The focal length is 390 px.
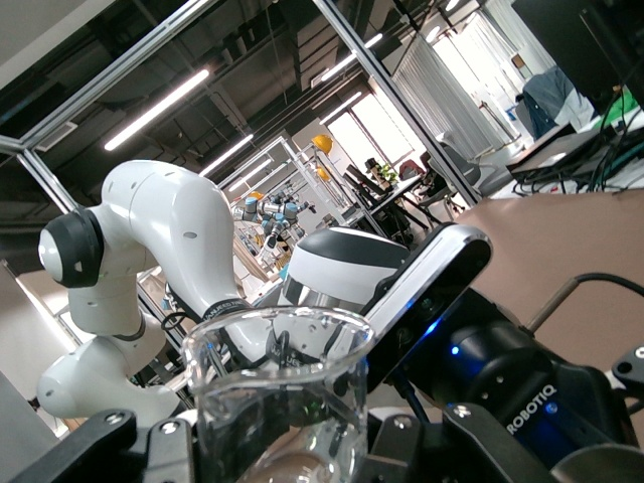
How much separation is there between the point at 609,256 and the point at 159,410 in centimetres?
81.4

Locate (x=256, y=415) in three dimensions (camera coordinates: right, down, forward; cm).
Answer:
(-1.7, 4.2, 9.6)

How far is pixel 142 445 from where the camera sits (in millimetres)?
103

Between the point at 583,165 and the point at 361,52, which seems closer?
the point at 583,165

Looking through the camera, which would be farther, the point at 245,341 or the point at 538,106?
the point at 538,106

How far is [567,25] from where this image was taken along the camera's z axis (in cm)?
89.0

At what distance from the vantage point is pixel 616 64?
0.78 m

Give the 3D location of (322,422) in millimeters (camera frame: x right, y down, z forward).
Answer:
(0, 46, 99)

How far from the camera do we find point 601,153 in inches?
36.39

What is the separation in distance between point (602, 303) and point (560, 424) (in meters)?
0.42

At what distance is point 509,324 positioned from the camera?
0.716 ft

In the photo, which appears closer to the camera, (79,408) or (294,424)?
(294,424)

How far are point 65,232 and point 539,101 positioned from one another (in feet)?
8.67

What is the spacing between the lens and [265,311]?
132mm

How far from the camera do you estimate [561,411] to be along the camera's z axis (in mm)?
184

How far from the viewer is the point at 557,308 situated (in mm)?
567

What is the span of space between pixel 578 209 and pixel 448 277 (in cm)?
78.1

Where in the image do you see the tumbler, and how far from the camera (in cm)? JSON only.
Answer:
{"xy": [277, 397], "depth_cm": 9.6}
